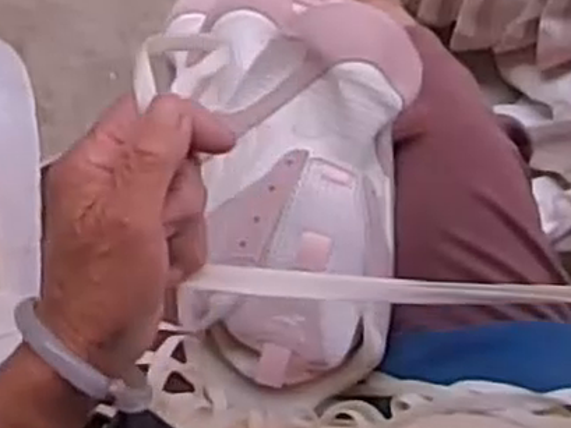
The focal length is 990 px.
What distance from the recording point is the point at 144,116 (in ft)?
1.31

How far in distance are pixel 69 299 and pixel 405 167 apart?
28.1 centimetres

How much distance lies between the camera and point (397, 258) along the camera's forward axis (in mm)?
587

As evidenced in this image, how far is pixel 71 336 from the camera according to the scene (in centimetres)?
38.0

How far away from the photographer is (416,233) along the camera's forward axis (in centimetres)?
58.4

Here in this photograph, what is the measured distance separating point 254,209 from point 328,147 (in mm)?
54

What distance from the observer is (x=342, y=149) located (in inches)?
21.86

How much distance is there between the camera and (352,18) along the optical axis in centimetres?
55.2

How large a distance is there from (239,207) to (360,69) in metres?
0.10

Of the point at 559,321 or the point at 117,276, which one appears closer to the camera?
the point at 117,276

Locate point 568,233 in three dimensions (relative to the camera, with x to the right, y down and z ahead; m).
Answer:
(0.250, 0.018, 0.875)

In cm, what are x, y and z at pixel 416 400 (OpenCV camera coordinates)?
(7.5, 10.7, 55.8)

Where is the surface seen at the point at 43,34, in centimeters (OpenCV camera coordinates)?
(-24.7, -18.2, 103.8)

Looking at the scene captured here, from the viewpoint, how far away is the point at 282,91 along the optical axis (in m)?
0.57

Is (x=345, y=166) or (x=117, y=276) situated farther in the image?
(x=345, y=166)

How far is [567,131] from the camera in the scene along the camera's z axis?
892 millimetres

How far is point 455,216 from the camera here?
0.58 metres

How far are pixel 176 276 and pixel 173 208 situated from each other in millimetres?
43

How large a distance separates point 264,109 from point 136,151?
195 mm

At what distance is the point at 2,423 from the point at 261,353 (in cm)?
19.4

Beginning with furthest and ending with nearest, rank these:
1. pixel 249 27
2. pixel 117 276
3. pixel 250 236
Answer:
1. pixel 249 27
2. pixel 250 236
3. pixel 117 276

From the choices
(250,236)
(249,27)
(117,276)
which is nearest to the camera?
(117,276)

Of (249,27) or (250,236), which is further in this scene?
(249,27)
